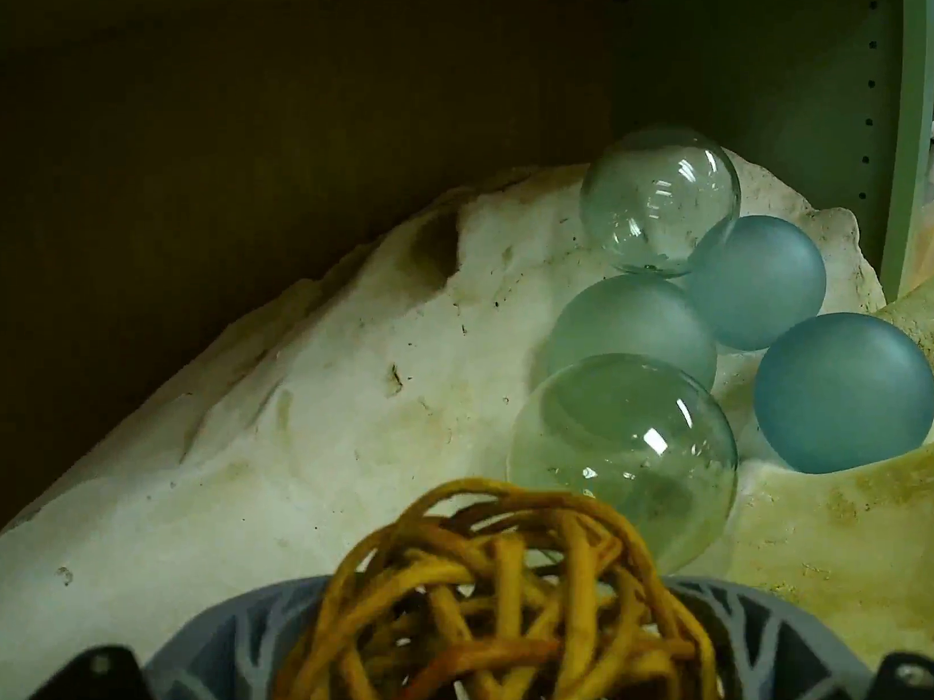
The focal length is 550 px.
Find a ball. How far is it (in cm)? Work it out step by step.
Pixel: (844, 384)
Edge pixels: (755, 411), (930, 367)
Apparent size = √((930 − 755)² + (411 − 367)²) = 180 px
Physical size ≈ 8.5 cm
Depth = focal length × physical size / apparent size = 550 × 8.5 / 180 = 26.0 cm
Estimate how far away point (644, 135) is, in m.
0.324
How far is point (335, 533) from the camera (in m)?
0.244
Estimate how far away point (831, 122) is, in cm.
43.3
